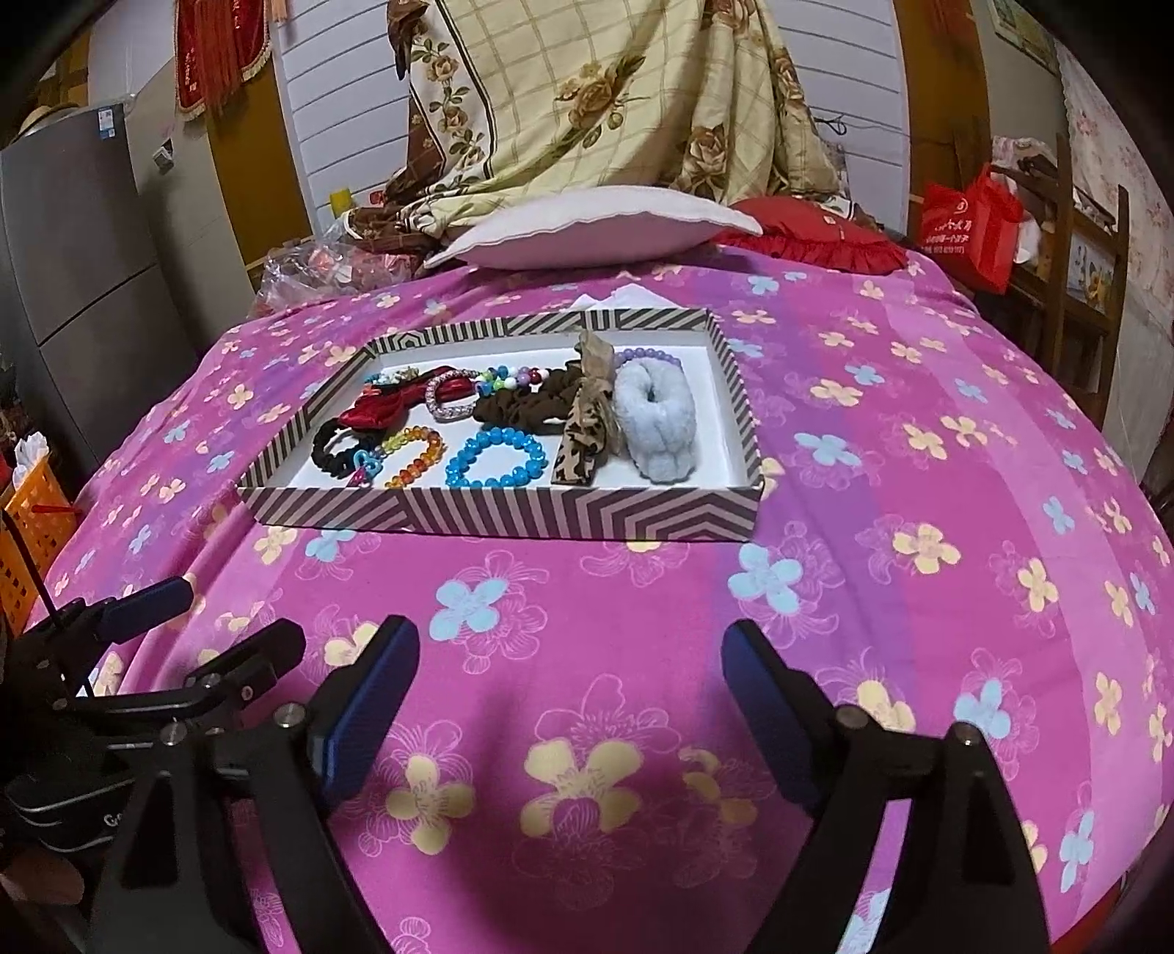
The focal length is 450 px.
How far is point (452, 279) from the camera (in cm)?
61.3
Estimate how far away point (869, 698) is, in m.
0.14
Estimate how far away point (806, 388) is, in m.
0.31
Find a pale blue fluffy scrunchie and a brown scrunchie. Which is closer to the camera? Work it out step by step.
Pale blue fluffy scrunchie: at (654, 409), depth ~ 22.0 cm
Brown scrunchie: at (527, 412), depth ~ 28.8 cm
Depths: 22.0 < 28.8
Closer to the camera: pale blue fluffy scrunchie
